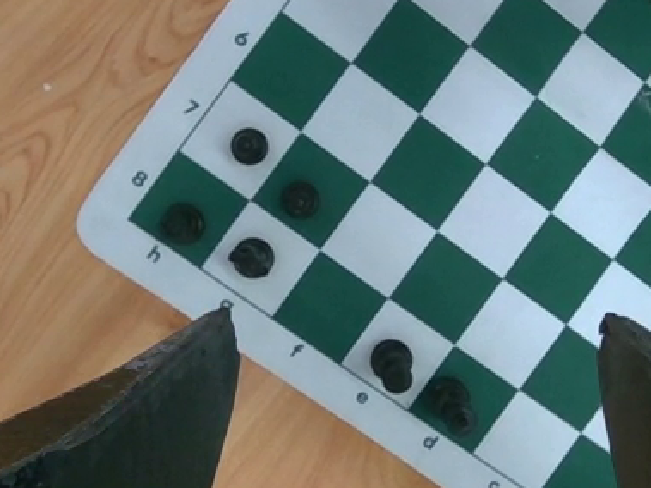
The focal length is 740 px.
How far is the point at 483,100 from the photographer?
1.067 ft

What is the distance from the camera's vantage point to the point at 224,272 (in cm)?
33.4

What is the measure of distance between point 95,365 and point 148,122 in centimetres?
10.8

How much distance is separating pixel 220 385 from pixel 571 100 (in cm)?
24.3

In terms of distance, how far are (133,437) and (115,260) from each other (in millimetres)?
246

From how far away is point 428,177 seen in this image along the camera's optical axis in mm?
329

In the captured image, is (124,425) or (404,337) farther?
(404,337)

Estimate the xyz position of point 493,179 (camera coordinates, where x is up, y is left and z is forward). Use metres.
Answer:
(0.029, -0.076, 0.328)

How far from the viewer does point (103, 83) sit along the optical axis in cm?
33.0

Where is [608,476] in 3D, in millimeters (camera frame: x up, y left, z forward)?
(-110, -134, 337)

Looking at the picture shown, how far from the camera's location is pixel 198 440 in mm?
125

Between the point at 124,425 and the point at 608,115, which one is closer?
the point at 124,425

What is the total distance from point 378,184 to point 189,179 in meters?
0.082

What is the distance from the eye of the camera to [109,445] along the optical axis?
0.299ft

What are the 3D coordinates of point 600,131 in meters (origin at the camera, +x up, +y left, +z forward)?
(0.051, -0.125, 0.324)

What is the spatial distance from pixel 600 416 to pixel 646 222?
0.306ft

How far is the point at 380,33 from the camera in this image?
32.4 centimetres

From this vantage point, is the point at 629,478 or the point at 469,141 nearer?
the point at 629,478

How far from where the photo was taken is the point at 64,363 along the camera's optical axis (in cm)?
33.9

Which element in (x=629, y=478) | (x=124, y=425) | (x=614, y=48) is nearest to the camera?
(x=124, y=425)

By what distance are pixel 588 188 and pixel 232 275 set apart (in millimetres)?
164

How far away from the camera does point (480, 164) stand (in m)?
0.328

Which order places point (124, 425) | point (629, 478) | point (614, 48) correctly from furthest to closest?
point (614, 48)
point (629, 478)
point (124, 425)
